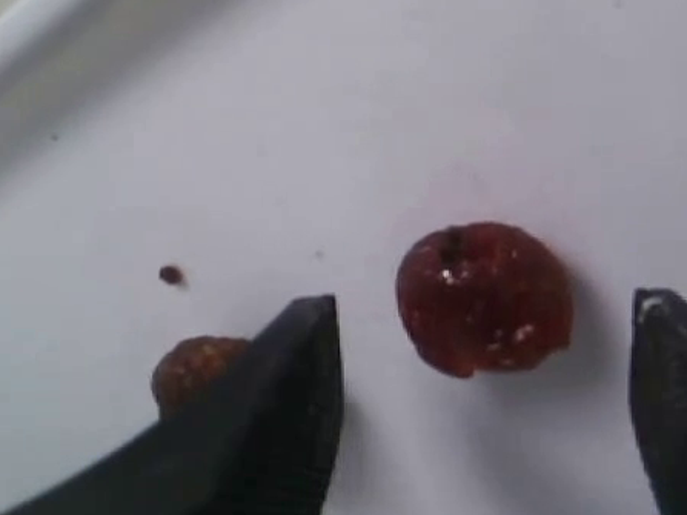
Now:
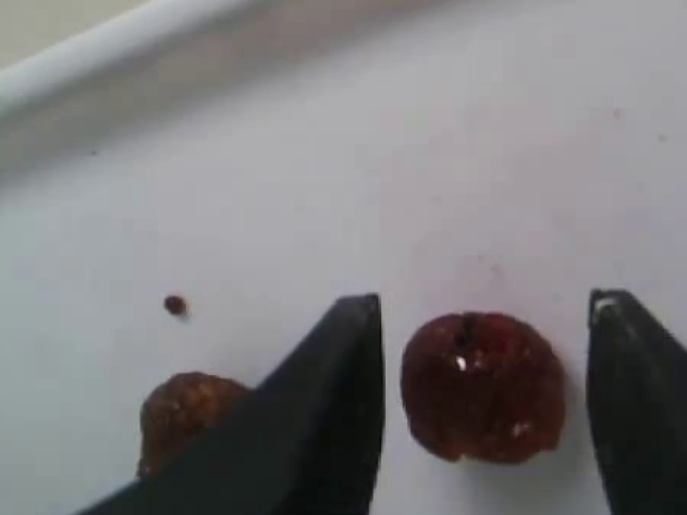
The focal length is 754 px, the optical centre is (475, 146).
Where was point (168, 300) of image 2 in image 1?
[163, 271]
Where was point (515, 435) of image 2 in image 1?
[519, 339]
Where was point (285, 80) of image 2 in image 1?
[220, 24]
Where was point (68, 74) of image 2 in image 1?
[7, 62]
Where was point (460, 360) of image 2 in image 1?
[446, 274]
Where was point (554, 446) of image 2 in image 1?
[565, 344]
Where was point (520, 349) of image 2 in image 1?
[508, 252]
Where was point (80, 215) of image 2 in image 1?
[57, 203]
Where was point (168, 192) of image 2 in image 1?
[134, 163]
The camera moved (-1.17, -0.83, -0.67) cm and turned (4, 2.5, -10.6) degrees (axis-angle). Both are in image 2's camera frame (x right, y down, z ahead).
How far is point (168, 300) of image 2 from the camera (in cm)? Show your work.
In image 1: (163, 271)
Lens distortion: small
With the camera's turn undone = (163, 271) rotated by (-4, -2.5, 10.6) degrees = (97, 264)
Parallax in x = 97 - 168 = -71 px
Pixels from centre = 97 - 475 = -378 px
Depth = (focal length * move right - pixels from centre * move ahead) / parallax = (754 * (-1.17) - (-378) * (-0.67)) / (-71) = (-882.18 - 253.26) / (-71) = -1135.44 / (-71) = 16.0 cm
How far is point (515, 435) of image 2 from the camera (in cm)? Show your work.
In image 1: (519, 339)
Lens distortion: small
With the camera's turn undone = (519, 339) rotated by (-4, -2.5, 10.6) degrees = (445, 398)
Parallax in x = 445 - 515 = -70 px
Pixels from centre = 445 - 475 = -30 px
Depth = (focal length * move right - pixels from centre * move ahead) / parallax = (754 * (-1.17) - (-30) * (-0.67)) / (-70) = (-882.18 - 20.1) / (-70) = -902.28 / (-70) = 12.9 cm
